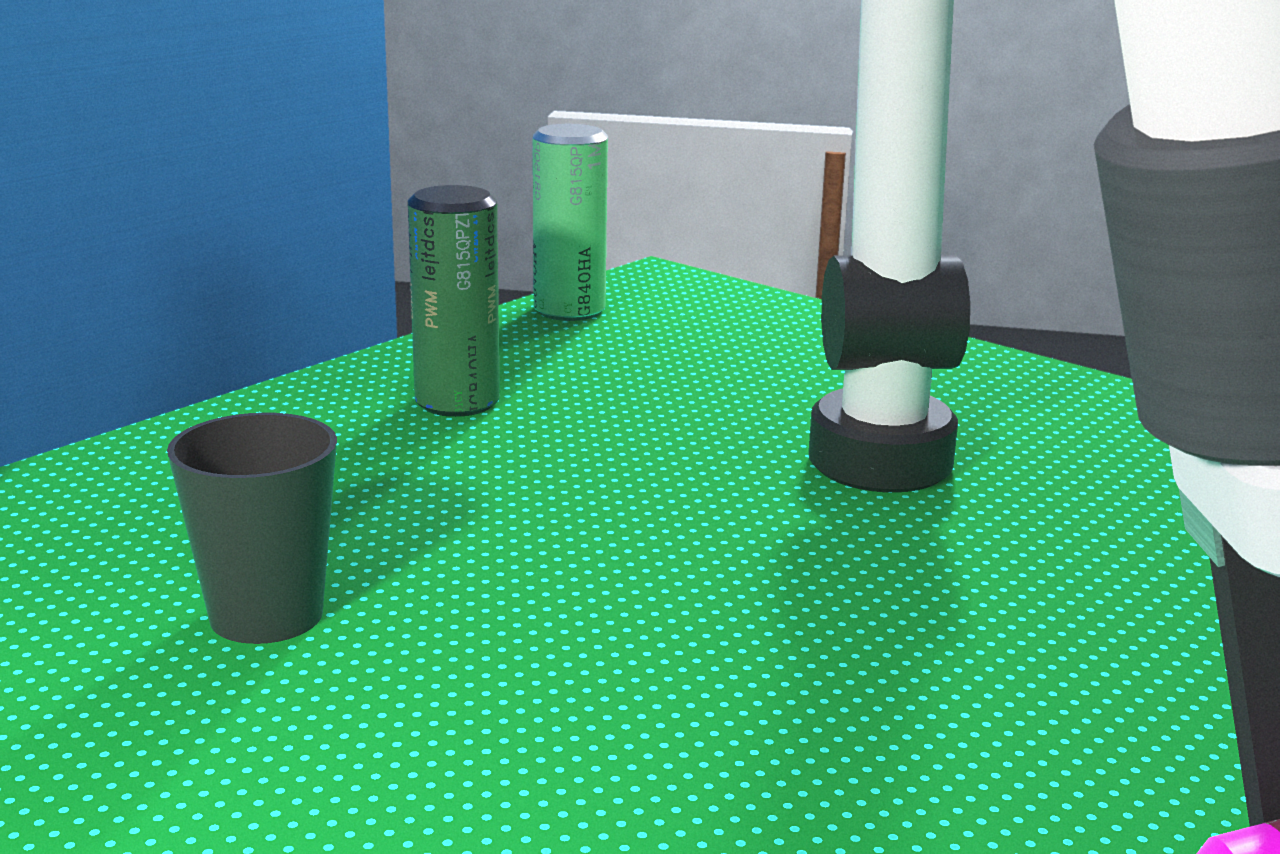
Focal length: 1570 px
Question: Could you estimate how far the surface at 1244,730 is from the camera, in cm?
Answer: Roughly 42.9 centimetres.

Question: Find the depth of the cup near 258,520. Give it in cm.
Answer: Roughly 68.2 centimetres.

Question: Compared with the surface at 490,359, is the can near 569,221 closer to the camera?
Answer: No.

